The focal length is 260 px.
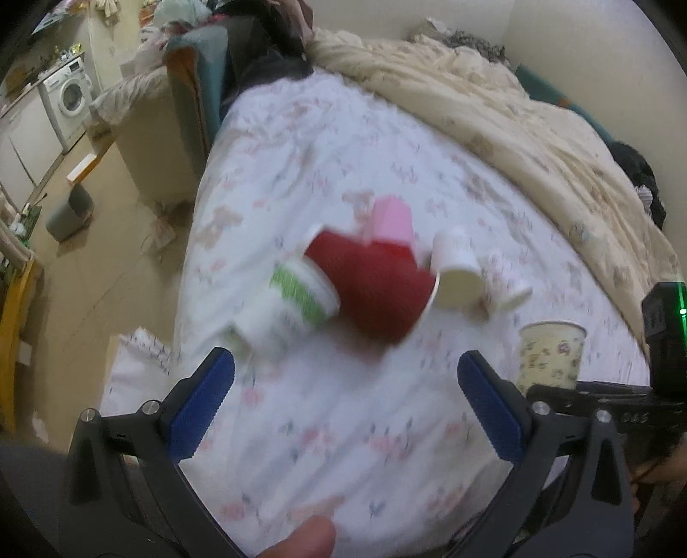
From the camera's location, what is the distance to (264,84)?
506mm

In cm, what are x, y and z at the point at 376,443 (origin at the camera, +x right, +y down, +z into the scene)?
(2.9, 15.6, 21.1)

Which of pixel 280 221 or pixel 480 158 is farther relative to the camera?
pixel 480 158

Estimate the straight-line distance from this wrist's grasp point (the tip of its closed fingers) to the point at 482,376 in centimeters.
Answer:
6.9

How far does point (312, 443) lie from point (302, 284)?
0.14 metres

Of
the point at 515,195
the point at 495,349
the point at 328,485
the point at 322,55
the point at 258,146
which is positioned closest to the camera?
the point at 328,485

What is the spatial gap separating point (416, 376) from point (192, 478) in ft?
0.79

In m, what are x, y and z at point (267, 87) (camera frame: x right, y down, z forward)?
(-0.187, -0.454, 0.498)

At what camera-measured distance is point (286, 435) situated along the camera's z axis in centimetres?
19.7

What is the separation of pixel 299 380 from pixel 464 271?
0.20 m

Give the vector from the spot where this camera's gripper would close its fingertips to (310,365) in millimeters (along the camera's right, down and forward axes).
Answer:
(-33, 52, 113)

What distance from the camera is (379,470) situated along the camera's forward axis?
0.19 metres

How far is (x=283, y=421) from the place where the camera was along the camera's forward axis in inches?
8.02

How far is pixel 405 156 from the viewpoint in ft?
1.50

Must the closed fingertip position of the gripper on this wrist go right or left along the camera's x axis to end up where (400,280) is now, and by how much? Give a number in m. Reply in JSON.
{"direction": "right", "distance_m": 0.048}

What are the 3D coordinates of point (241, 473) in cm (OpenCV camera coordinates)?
(-8.6, 16.5, 16.2)

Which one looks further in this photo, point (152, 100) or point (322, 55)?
point (322, 55)

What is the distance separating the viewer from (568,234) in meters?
0.40

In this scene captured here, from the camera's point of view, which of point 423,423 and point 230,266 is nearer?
point 423,423

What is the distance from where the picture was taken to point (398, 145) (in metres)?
0.47

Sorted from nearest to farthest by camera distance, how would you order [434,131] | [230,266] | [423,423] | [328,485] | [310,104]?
1. [328,485]
2. [423,423]
3. [230,266]
4. [310,104]
5. [434,131]

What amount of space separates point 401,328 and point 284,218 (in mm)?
197

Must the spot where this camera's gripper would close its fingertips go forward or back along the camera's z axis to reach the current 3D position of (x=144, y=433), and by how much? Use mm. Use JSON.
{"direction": "back", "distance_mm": 81}

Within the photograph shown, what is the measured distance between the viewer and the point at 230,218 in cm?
29.9

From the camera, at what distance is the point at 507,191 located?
0.45 m

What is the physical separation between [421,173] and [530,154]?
29.6 centimetres

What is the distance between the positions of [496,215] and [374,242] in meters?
0.30
